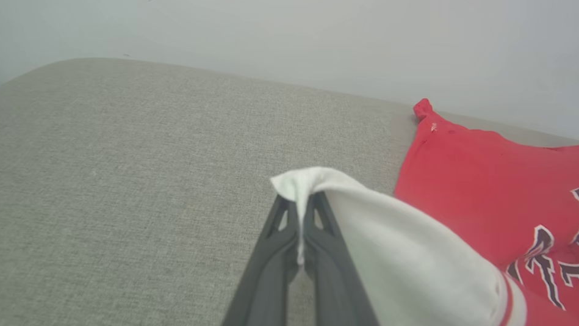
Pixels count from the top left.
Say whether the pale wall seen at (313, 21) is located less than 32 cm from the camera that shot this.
no

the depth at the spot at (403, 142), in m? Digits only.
0.333

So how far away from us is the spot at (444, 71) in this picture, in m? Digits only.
0.575

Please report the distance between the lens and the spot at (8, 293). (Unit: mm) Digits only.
167

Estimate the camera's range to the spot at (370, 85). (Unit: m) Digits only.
0.607

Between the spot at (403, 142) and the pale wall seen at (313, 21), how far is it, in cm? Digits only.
33.1

